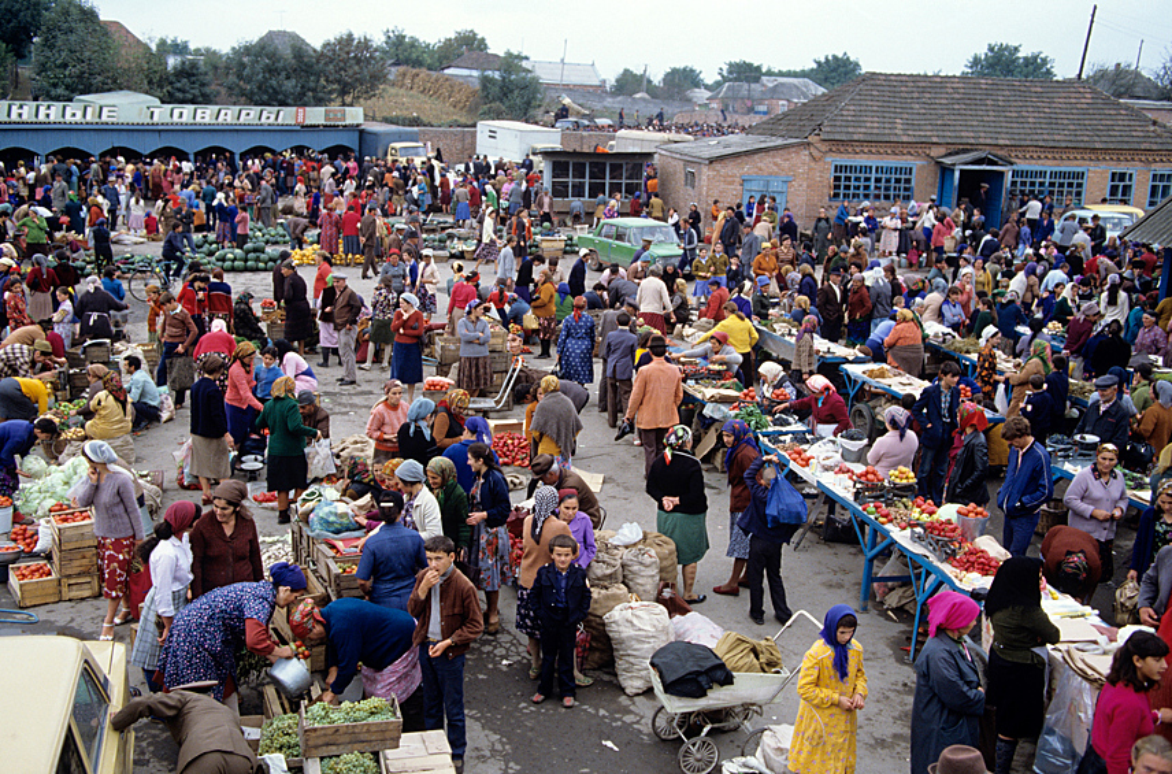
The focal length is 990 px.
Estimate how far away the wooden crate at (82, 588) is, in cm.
905.5
